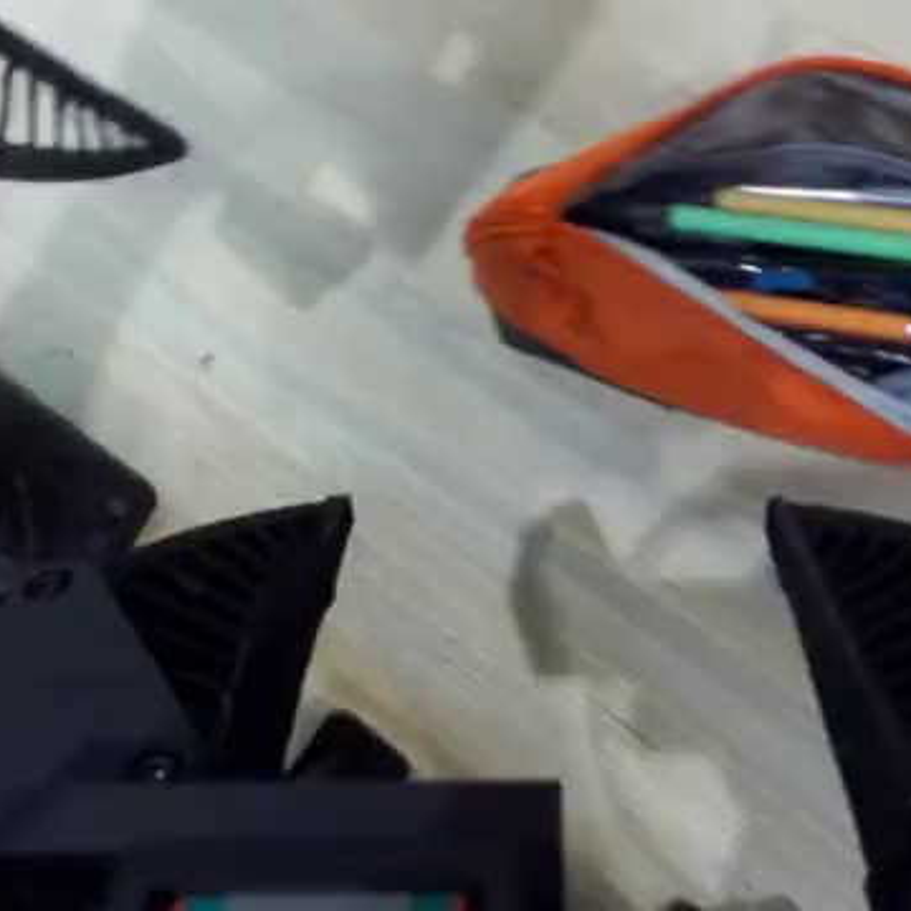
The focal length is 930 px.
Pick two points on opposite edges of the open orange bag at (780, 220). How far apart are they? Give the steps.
Actual size: about 12.7 cm
Opposite edges: (746, 429), (808, 57)
Size in the image = sqrt((808 - 746)^2 + (429 - 57)^2) = 377 px
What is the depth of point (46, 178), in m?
0.27
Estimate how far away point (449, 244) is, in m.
0.42
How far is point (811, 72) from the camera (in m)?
0.29
